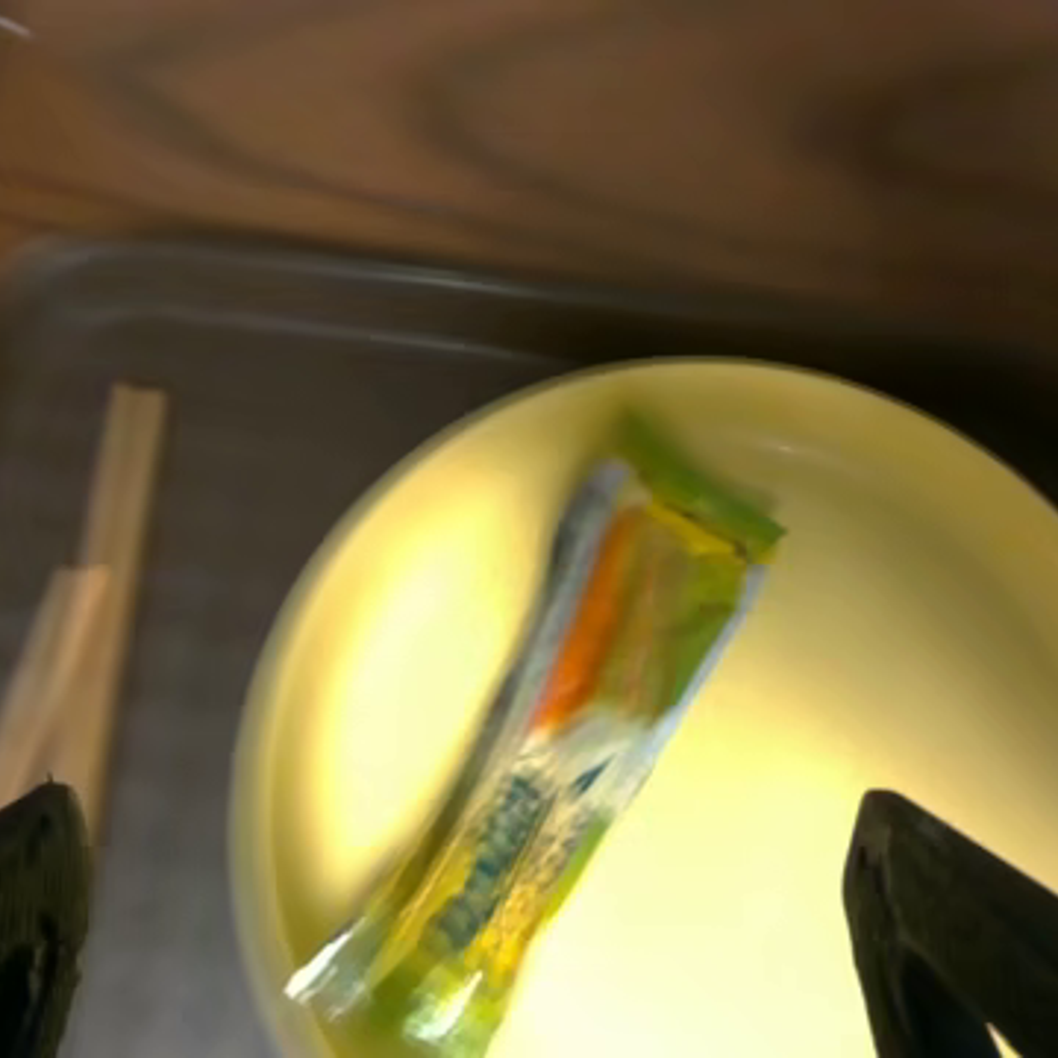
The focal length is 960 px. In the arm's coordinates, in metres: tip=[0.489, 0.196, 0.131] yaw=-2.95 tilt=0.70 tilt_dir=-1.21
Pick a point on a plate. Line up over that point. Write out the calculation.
Plate: at (944, 674)
Spot straight below the gripper: (533, 825)
Error right in the image ≈ 0.088 m
Error up in the image ≈ 0.031 m
Image right, in the arm's axes = (cos(yaw), sin(yaw)) = (cos(-2.95), sin(-2.95)) = (-0.982, -0.190)
Image up, in the arm's axes = (-sin(yaw), cos(yaw)) = (0.190, -0.982)
Move = error right × image right + error up × image up = 0.088 × (-0.982, -0.190) + 0.031 × (0.190, -0.982) = (-0.081, -0.047) m
Target = tip + move = (0.489, 0.196) + (-0.081, -0.047) = (0.408, 0.149) m
Distance to move = √((-0.081)² + (-0.047)²) = 0.094 m
Lined up before moving (within 0.02 m)? 0.094 ≥ 0.02, so no
